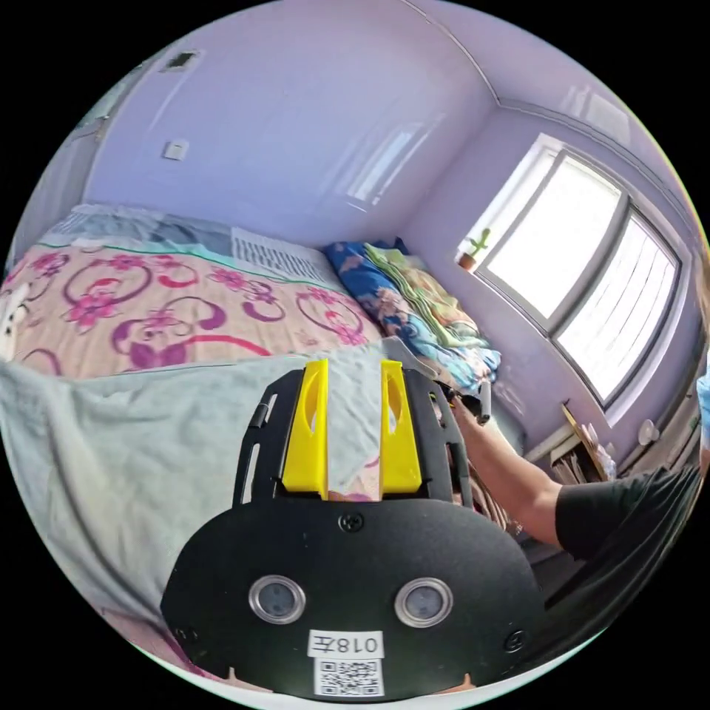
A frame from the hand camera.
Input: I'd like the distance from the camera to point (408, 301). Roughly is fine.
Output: Around 1.05 metres
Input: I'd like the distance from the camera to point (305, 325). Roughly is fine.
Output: Around 0.67 metres
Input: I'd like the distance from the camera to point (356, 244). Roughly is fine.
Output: Around 1.36 metres
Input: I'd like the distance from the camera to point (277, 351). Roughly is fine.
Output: Around 0.50 metres
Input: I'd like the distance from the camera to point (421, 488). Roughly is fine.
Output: Around 0.06 metres
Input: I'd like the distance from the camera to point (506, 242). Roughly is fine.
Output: Around 1.20 metres
